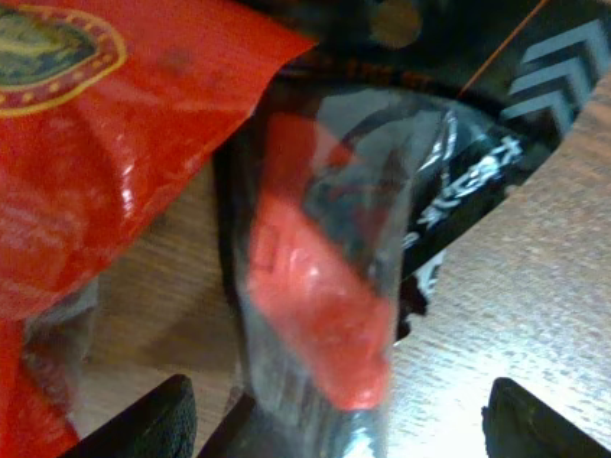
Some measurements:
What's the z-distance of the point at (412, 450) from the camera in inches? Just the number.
6
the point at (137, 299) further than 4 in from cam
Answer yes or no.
yes
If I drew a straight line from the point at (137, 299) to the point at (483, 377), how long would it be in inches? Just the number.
4
